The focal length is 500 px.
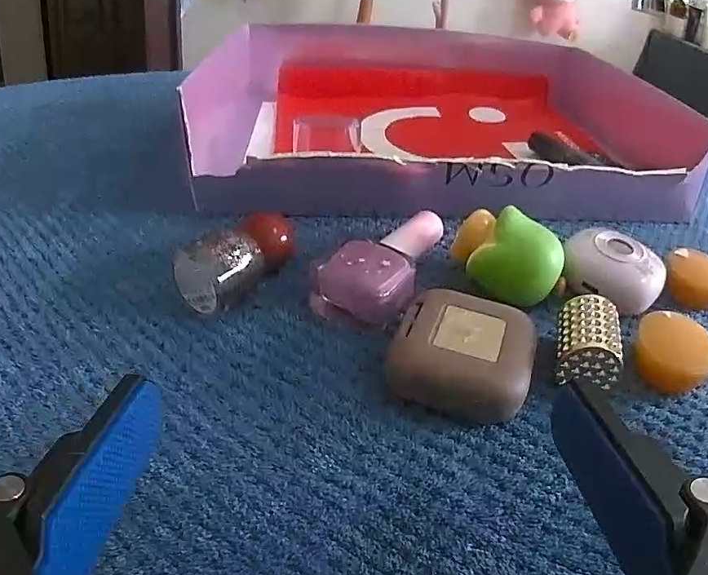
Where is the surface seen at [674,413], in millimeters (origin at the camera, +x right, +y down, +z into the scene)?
(121, 51, 160)

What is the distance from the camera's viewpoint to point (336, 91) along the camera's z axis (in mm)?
411

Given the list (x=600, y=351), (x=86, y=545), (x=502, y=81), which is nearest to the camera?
(x=86, y=545)

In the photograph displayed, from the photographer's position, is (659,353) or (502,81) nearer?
(659,353)

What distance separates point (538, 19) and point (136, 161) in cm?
132.2

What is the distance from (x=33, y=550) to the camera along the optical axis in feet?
0.186

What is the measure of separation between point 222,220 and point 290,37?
9.11 inches

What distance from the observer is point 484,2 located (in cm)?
125.5

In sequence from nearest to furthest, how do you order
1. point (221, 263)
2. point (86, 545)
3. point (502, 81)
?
point (86, 545), point (221, 263), point (502, 81)

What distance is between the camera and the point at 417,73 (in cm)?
41.5

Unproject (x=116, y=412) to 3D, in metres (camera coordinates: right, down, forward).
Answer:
(-0.048, 0.026, 0.093)

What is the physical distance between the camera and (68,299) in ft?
0.639

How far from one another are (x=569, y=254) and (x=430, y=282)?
0.214 feet

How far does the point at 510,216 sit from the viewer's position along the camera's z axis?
0.657 ft

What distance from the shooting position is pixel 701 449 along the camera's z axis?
0.473 feet

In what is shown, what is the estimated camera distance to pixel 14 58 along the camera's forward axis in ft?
3.924

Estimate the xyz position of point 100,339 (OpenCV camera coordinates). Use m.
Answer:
(-0.098, 0.022, 0.179)

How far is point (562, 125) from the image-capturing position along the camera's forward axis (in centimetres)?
39.7

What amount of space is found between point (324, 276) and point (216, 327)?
0.152 feet

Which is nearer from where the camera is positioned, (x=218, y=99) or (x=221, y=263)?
(x=221, y=263)

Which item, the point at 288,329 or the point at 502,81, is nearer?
the point at 288,329

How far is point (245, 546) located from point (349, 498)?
33 millimetres

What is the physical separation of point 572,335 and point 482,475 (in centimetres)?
6.0
